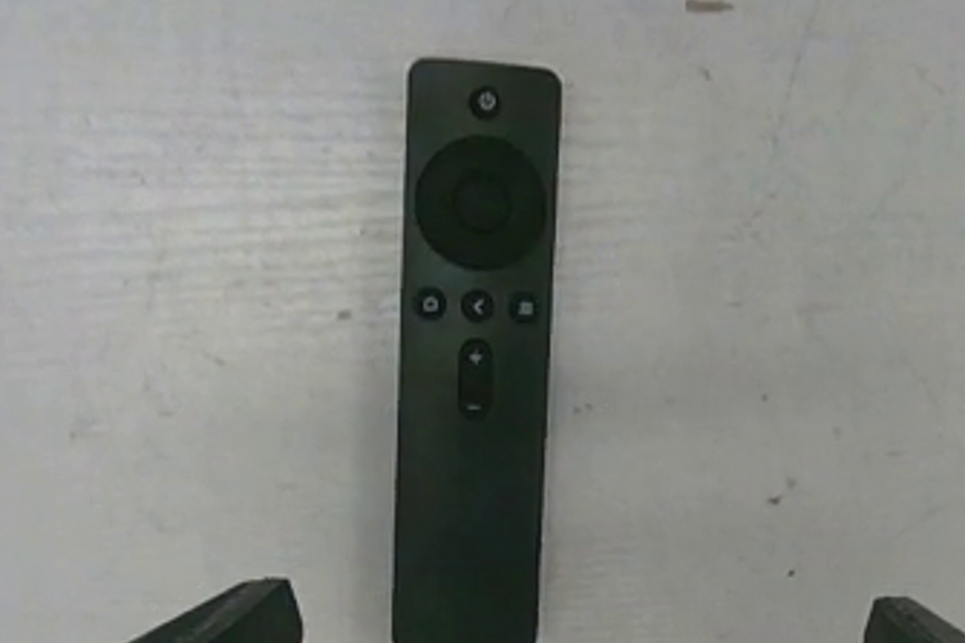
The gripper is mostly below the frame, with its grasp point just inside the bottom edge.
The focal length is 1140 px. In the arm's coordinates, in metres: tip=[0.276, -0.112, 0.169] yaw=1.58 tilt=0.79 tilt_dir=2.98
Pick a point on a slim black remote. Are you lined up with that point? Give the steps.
Slim black remote: at (470, 393)
Where the gripper would land if it went straight down: (510, 490)
Gap right in the image ≈ -0.010 m
Gap up in the image ≈ 0.025 m
Image right, in the arm's axes = (cos(yaw), sin(yaw)) = (cos(1.58), sin(1.58)) = (-0.009, 1.000)
Image up, in the arm's axes = (-sin(yaw), cos(yaw)) = (-1.000, -0.009)
Move = gap right · image right + gap up · image up = -0.010 · (-0.009, 1.000) + 0.025 · (-1.000, -0.009) = (-0.025, -0.010) m
Goal = tip + move = (0.276, -0.112) + (-0.025, -0.010) = (0.251, -0.122) m
Distance to move = √((-0.025)² + (-0.010)²) = 0.027 m
Lined up (within 0.02 m)? 0.027 ≥ 0.02, so no
